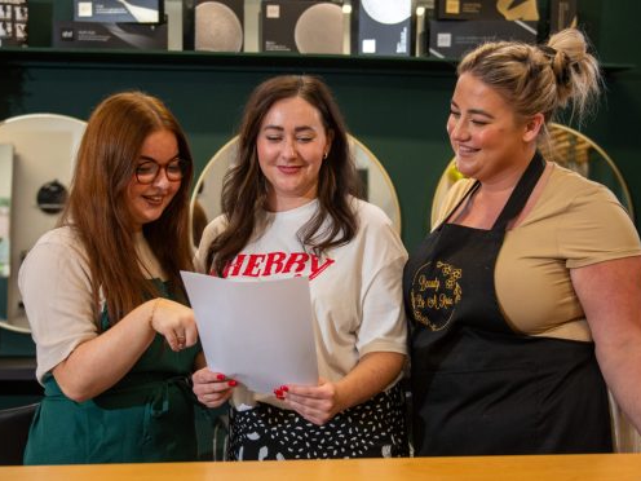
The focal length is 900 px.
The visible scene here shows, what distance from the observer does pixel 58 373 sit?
6.02 ft

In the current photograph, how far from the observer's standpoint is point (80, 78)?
3.89 metres

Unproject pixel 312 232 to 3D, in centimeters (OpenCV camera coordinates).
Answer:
(-2, -2, 198)

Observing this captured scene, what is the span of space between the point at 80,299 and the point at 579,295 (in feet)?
3.31

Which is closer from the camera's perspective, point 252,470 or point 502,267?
point 252,470

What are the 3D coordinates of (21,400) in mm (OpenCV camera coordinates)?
(-1263, 674, 3848)

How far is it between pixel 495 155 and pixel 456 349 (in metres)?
0.42

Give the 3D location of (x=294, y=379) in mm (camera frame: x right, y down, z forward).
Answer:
(-50, 264, 1719)

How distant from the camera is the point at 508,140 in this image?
1.93m

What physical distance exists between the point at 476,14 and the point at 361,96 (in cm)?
60

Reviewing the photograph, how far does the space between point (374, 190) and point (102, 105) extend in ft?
6.72

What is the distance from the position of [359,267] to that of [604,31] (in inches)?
102

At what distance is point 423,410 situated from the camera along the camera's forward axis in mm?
1944

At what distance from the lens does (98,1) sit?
367 cm

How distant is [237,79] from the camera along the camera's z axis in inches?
155

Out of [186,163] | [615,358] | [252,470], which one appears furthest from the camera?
[186,163]

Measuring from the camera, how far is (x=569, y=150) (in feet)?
13.0

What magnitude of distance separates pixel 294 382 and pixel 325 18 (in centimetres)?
236

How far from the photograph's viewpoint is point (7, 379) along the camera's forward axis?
3.43 metres

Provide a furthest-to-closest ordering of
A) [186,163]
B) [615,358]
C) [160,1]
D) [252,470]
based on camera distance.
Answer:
[160,1]
[186,163]
[615,358]
[252,470]

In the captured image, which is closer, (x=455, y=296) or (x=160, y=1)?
(x=455, y=296)

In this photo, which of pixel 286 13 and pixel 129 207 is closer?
pixel 129 207

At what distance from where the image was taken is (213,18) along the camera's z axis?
3762 millimetres
